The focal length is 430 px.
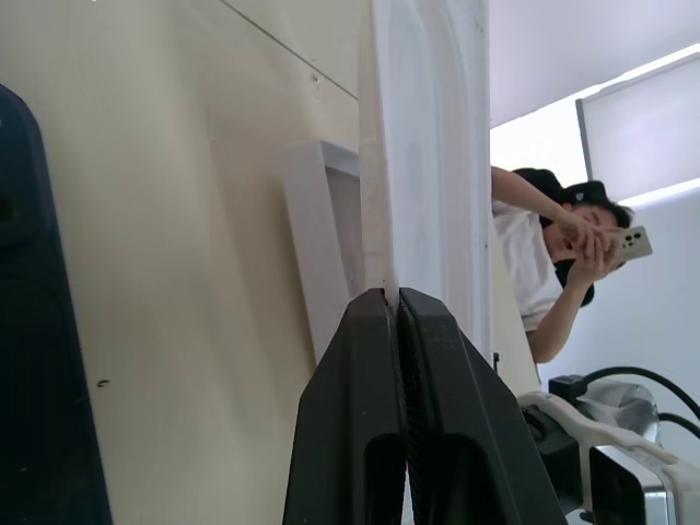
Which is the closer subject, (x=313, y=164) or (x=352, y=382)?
(x=352, y=382)

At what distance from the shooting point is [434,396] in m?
0.062

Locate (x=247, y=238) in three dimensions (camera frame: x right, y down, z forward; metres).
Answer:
(-0.044, -0.011, 0.184)

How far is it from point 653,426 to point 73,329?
12.98 inches

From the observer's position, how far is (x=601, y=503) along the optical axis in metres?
0.204

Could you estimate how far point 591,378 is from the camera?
28.6 centimetres

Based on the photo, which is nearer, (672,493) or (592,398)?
(672,493)

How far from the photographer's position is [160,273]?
14.3cm

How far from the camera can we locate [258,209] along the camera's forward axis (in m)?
0.193

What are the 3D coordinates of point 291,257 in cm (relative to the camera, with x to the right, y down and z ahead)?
(-2.9, -0.4, 20.6)

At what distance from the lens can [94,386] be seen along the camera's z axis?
116mm

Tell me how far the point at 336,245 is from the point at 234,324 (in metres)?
0.057

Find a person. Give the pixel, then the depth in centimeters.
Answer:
[551, 256], 109.6 centimeters

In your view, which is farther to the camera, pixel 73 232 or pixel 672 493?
pixel 672 493

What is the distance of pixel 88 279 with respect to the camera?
12.0 centimetres

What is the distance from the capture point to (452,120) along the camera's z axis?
144 millimetres

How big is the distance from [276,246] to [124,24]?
0.102 metres

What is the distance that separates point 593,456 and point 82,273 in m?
0.233
